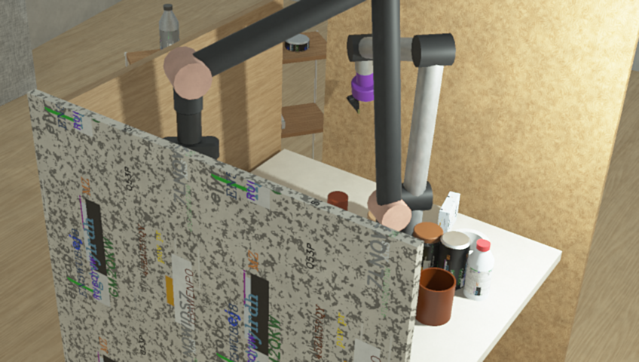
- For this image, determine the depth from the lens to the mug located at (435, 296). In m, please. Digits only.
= 1.97
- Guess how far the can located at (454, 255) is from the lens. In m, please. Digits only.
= 2.06
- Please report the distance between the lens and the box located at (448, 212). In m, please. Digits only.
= 2.25
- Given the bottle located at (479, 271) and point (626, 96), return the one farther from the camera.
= point (626, 96)
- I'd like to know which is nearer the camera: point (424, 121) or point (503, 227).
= point (424, 121)
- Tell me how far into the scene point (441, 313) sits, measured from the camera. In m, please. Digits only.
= 1.99
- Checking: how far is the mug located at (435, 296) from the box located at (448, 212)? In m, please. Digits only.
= 0.33
